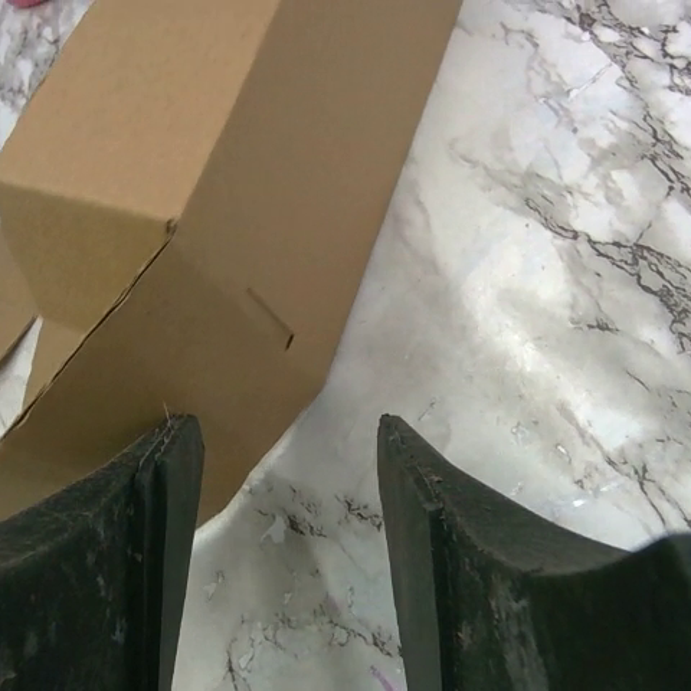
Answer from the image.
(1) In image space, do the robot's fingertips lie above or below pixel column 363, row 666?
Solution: The robot's fingertips appear above pixel column 363, row 666 in the image.
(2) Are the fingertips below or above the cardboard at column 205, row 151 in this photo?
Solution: The fingertips appear below the cardboard at column 205, row 151 in the photo.
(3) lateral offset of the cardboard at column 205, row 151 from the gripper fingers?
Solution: It comes to 1.6 cm left.
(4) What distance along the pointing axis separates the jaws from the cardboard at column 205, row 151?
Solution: Approximately 3.0 cm.
